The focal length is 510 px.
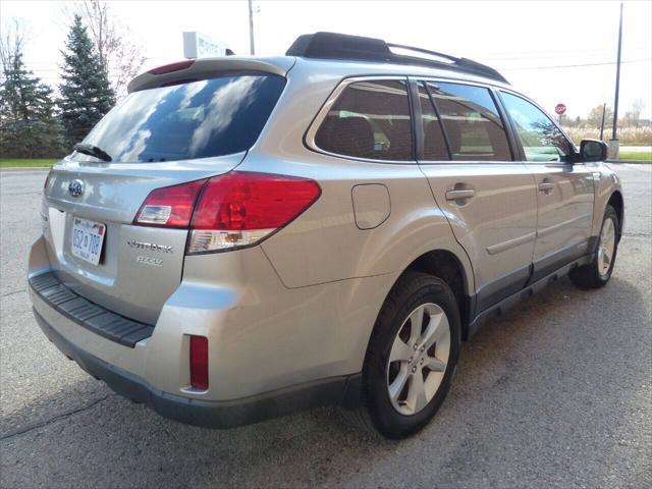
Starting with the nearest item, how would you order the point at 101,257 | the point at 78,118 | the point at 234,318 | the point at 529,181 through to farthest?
the point at 234,318
the point at 101,257
the point at 529,181
the point at 78,118

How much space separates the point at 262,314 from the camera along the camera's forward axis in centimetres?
180

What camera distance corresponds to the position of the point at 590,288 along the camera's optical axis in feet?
15.8

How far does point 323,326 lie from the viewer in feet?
6.49

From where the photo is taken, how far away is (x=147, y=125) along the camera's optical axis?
92.5 inches

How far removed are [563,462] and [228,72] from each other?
2269 millimetres

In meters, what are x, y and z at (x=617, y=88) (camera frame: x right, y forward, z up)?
(14.31, 25.23, 7.67)

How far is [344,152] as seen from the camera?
216cm

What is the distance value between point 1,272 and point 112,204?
4.08 meters

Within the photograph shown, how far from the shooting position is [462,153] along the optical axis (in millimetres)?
2906

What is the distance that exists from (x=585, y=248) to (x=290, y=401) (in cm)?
344

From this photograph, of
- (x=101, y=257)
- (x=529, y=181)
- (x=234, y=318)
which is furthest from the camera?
(x=529, y=181)

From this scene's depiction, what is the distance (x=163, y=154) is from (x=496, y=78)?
8.44 ft

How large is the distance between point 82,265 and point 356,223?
4.13ft

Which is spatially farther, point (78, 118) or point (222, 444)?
point (78, 118)

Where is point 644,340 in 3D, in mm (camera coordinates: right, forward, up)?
(2240, 3621, -677)

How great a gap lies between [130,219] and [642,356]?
3.26 metres

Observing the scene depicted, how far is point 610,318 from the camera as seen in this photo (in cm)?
408

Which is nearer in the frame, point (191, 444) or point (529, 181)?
point (191, 444)

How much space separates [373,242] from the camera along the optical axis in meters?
2.11

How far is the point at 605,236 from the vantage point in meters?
4.83

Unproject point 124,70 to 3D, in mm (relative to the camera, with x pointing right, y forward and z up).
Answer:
(-14672, 37531, 12667)

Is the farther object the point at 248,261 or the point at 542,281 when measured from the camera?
the point at 542,281
